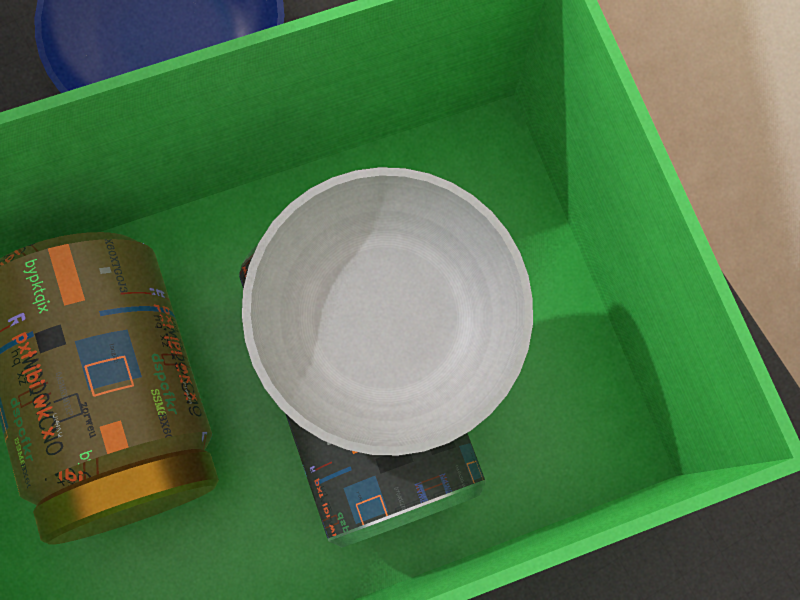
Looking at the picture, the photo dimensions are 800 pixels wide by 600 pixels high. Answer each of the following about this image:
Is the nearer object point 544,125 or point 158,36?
point 544,125

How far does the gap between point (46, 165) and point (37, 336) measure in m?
0.07

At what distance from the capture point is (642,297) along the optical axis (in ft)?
1.21

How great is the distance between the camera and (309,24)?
0.32 metres

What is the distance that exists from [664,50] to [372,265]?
378mm

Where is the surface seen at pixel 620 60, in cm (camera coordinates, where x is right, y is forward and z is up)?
(7.6, 31.9, 8.3)

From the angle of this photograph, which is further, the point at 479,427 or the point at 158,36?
the point at 158,36

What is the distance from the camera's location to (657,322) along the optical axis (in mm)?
362

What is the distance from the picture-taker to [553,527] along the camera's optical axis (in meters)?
0.37

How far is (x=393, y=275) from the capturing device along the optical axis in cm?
34.6

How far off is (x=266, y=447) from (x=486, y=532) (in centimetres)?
10.2

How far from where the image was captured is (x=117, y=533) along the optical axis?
39.1 cm

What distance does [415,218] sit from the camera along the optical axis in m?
0.34

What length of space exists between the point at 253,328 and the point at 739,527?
233mm

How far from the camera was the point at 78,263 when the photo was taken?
34.5cm

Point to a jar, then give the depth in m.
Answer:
(97, 387), 0.332 m

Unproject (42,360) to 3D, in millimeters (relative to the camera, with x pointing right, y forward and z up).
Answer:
(-129, 334, -22)

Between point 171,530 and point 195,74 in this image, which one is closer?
point 195,74
